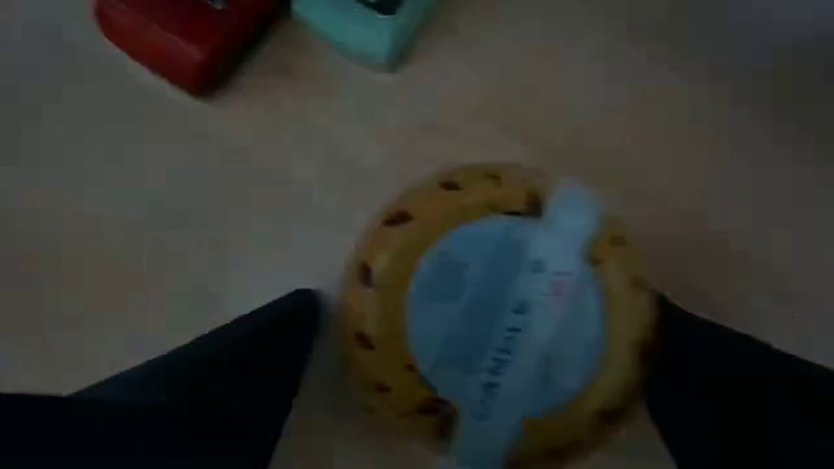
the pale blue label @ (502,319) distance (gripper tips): 3.3 centimetres.
